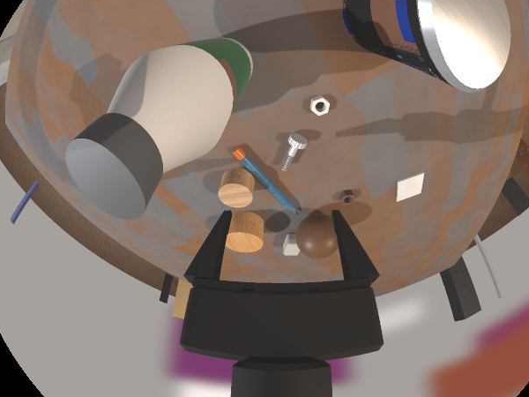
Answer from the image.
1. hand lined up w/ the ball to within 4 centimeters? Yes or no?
no
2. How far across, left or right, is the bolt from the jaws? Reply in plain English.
The off-center distance of the bolt from the gripper centerline is 1.4 centimeters right.
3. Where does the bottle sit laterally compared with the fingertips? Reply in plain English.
With respect to the gripper tips, the lateral displacement of the bottle is 3.4 centimeters left.
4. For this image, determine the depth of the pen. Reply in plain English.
The pen lies at roughly 22.7 centimeters from the camera.
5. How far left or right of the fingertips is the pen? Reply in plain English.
To be in line with the pen, the fingertips should slide 2.1 centimeters left.
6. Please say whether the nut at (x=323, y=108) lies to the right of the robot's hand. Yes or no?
yes
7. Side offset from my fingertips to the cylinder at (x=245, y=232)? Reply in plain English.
Laterally, the cylinder at (x=245, y=232) lies away from the gripper tips by 4.8 centimeters left.
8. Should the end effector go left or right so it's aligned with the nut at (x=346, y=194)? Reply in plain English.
Measured against the claw, the nut at (x=346, y=194) lies right.
